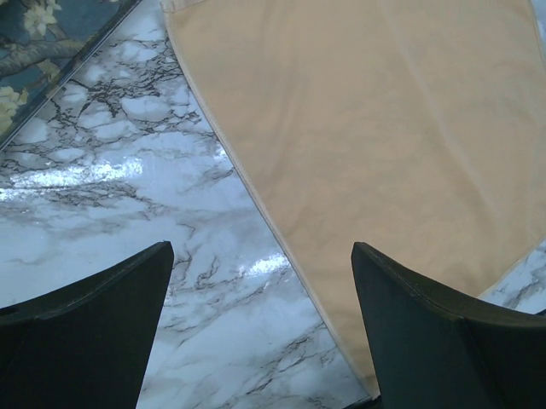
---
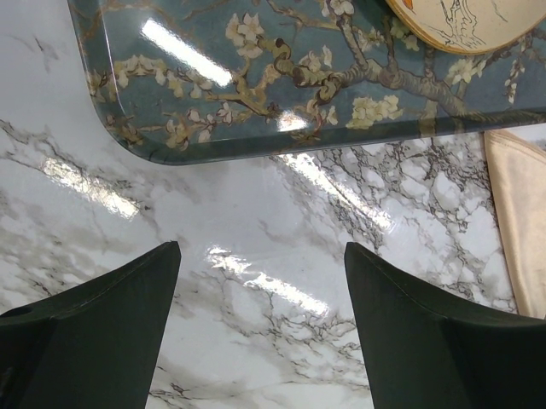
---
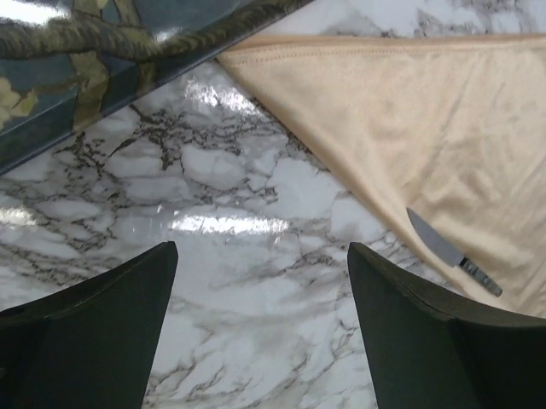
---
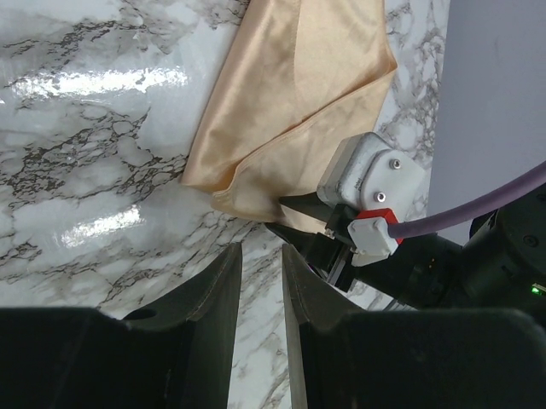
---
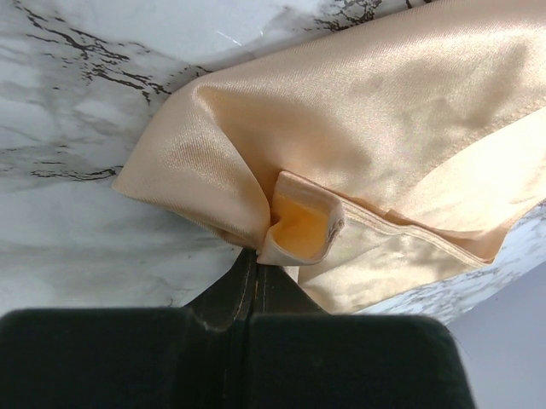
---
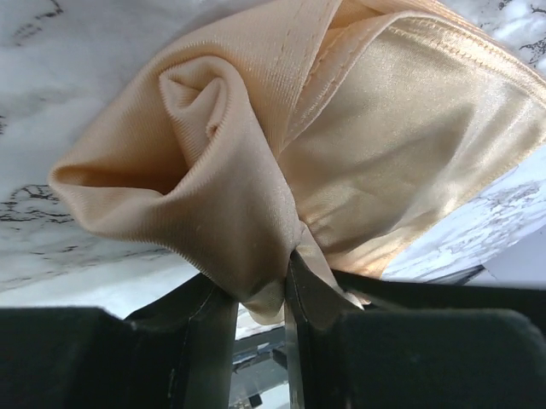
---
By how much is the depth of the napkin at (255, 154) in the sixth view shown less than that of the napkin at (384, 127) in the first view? 30.6 cm
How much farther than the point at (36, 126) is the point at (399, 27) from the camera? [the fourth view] around 27.9 cm
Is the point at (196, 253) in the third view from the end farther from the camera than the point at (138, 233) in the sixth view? yes
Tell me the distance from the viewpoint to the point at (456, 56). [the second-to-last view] around 11.0 cm
